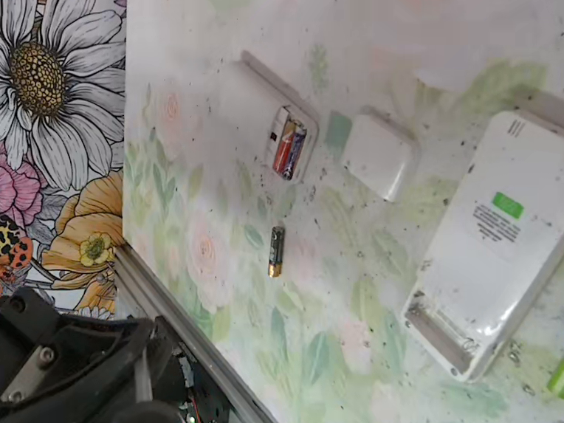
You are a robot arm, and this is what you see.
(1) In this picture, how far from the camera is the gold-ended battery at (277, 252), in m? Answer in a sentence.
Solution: Along the camera's viewing axis, the gold-ended battery at (277, 252) is 0.448 meters out.
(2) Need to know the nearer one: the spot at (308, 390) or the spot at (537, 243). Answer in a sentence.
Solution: Comparing the spot at (308, 390) and the spot at (537, 243), the smaller distance from the camera belongs to the spot at (537, 243).
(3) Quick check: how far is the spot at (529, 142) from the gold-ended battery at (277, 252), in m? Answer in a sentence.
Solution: Measured in 3D, the distance from the spot at (529, 142) to the gold-ended battery at (277, 252) is 0.235 meters.
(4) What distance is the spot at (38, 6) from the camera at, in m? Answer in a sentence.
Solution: Looking through the camera, the spot at (38, 6) is about 0.673 meters away.
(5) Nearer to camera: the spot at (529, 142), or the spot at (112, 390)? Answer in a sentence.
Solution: Between the spot at (529, 142) and the spot at (112, 390), the one closer to the camera is the spot at (112, 390).
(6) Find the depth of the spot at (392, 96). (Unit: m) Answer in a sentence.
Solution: From the viewpoint of this photo, the spot at (392, 96) is 0.340 meters away.
